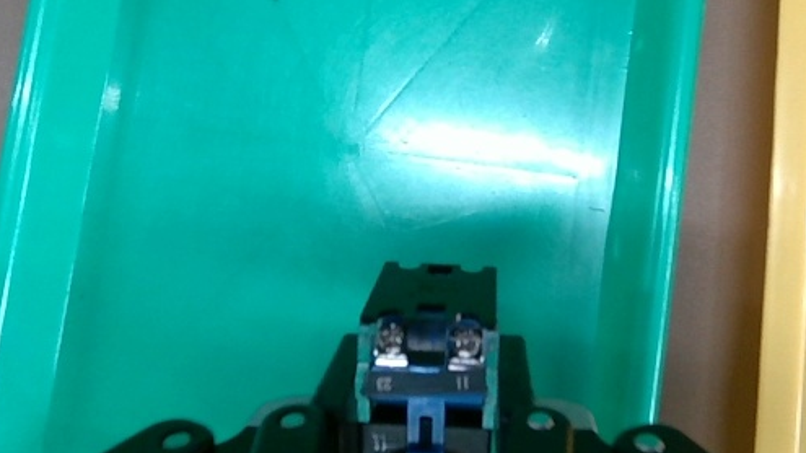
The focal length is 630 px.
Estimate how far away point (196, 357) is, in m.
0.247
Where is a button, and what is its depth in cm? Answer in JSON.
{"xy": [422, 344], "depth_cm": 13.1}
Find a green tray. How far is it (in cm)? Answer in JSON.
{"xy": [279, 79], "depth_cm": 25.4}
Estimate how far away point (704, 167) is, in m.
0.242
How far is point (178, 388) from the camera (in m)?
0.247
